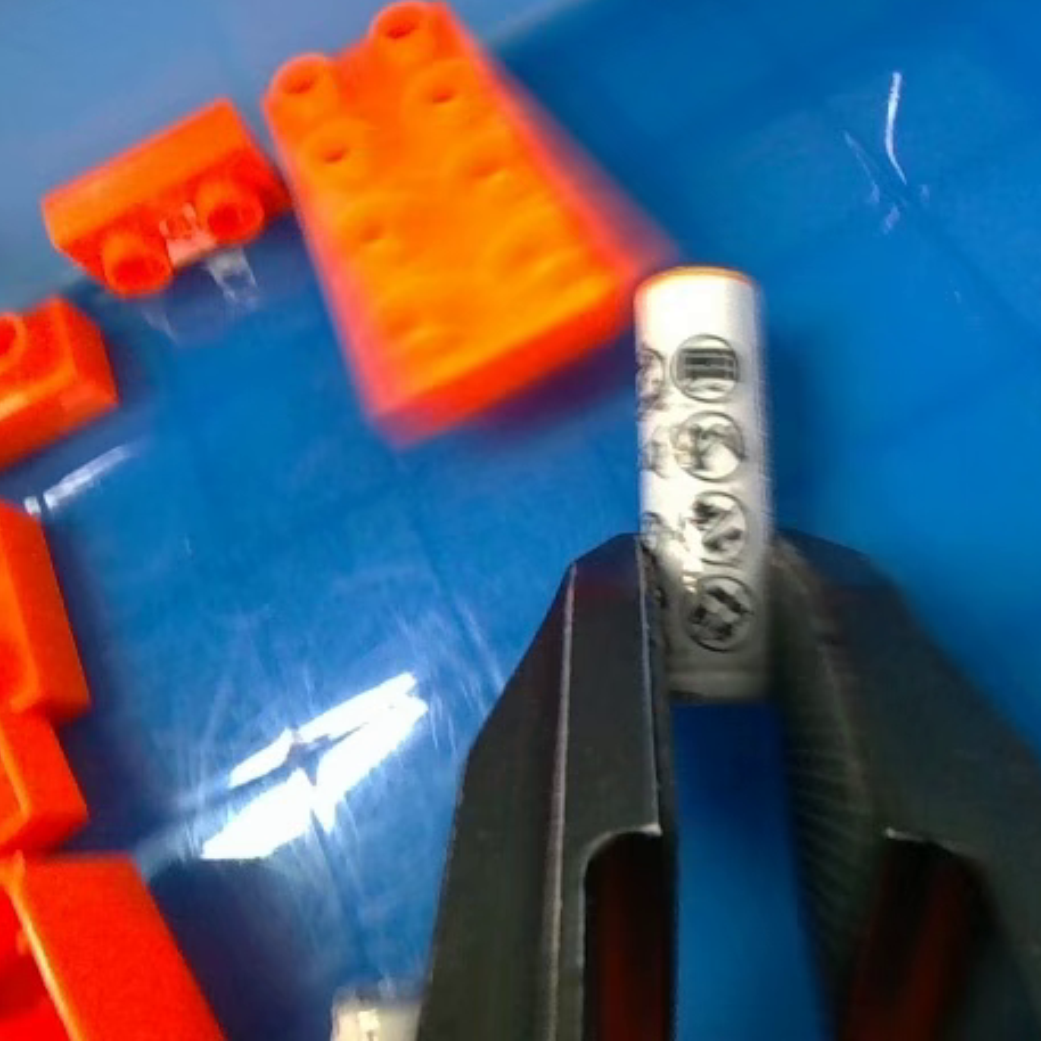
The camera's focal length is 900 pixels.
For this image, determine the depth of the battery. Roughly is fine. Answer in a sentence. The depth is 0.09 m.
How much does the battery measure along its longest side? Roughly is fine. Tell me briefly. Around 0.05 m, longest side.
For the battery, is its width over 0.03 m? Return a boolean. false
